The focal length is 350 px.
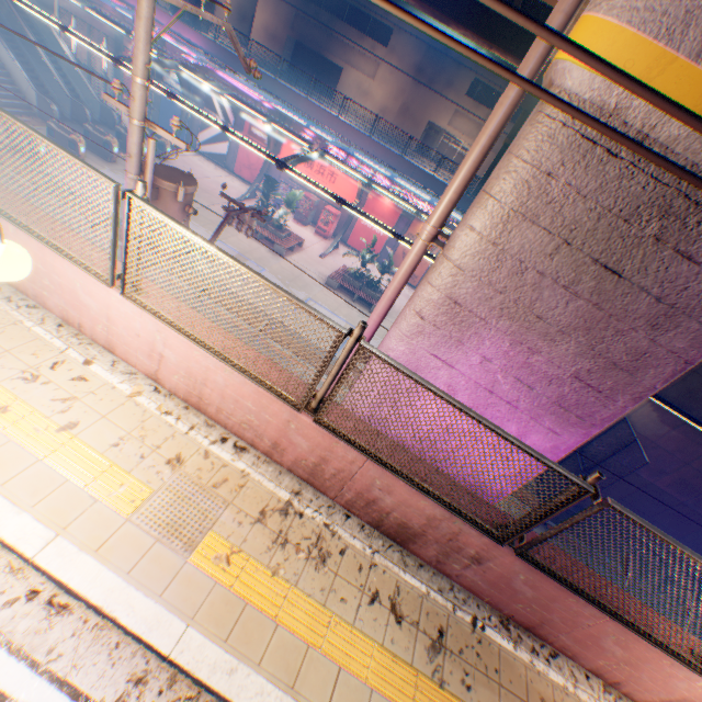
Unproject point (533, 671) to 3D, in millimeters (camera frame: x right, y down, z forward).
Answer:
(2063, 3624, 3965)

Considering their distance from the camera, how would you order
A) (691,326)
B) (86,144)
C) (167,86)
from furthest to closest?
1. (167,86)
2. (86,144)
3. (691,326)

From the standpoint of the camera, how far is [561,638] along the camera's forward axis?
13.5ft

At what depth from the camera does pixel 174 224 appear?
3.16 m

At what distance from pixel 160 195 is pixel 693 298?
7.78m

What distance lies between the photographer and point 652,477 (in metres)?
14.6

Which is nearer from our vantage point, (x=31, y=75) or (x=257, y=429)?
(x=257, y=429)

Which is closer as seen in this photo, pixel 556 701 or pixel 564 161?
pixel 564 161

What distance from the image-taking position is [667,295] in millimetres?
3594

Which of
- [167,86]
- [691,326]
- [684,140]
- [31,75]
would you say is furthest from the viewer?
[167,86]

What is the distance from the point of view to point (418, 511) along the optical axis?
3.93 metres

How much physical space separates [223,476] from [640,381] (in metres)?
4.94

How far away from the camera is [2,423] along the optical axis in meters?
3.46

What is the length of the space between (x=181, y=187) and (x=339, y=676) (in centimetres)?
726

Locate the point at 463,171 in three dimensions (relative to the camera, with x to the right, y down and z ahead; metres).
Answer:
(1.29, -2.06, 4.04)

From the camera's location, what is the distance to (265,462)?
436 centimetres

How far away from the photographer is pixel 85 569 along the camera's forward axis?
2959mm

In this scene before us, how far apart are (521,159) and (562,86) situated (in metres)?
0.63

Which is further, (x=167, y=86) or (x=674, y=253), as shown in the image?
(x=167, y=86)

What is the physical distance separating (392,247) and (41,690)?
25963mm

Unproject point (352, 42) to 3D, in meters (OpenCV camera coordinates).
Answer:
(0.18, -33.32, 37.88)

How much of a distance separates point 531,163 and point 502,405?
293 cm

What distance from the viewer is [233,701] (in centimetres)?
279
